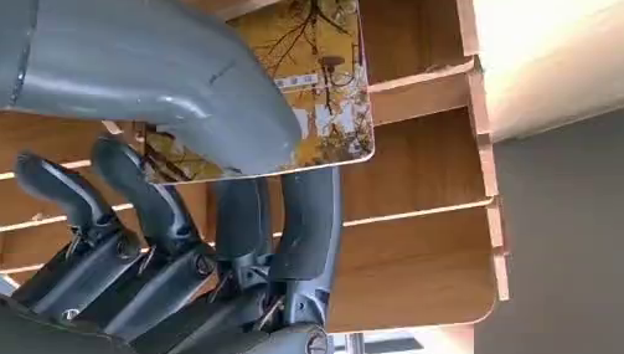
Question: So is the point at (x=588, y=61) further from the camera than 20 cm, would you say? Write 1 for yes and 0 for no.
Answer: 1

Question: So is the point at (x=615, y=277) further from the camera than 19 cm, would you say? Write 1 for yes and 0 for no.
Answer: 1

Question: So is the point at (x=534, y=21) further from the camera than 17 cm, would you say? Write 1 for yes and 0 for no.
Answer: 1

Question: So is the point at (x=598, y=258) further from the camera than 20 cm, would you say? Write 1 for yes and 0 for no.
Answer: 1

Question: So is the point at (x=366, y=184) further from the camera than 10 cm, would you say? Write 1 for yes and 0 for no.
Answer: 1

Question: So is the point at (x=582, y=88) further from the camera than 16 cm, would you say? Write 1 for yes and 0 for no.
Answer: 1

